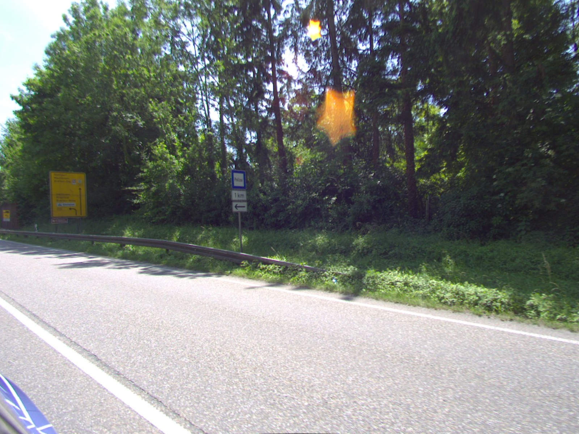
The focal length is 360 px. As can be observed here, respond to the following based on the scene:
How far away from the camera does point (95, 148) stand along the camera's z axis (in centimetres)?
3030

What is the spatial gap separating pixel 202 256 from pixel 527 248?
9.05 m

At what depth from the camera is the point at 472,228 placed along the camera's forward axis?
10.1 m

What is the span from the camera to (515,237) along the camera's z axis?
32.1 ft

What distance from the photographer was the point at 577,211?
358 inches

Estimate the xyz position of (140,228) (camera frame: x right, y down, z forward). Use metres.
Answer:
(-9.33, 0.68, 23.01)

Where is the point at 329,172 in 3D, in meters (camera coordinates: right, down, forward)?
(1.88, -2.01, 16.75)

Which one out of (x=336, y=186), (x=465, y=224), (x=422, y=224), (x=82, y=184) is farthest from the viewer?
(x=82, y=184)

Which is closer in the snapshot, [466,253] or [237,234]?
[466,253]

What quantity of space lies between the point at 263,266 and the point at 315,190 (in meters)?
7.35

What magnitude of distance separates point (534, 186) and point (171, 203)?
56.9 ft

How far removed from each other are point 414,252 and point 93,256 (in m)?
14.0

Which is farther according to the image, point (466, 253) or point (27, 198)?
point (27, 198)

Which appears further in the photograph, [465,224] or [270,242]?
[270,242]

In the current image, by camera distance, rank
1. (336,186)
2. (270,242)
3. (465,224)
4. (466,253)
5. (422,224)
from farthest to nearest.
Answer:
(336,186)
(270,242)
(422,224)
(465,224)
(466,253)

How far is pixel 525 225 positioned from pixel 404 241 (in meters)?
3.16

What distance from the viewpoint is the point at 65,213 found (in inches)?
1054

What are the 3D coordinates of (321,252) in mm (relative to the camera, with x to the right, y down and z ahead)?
(1077, 1157, 11868)

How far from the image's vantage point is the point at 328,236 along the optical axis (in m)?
12.7

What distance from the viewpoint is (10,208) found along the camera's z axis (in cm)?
4745

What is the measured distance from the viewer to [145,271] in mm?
11087

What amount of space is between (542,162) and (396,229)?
4748 mm

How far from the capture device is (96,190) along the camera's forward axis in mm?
32178
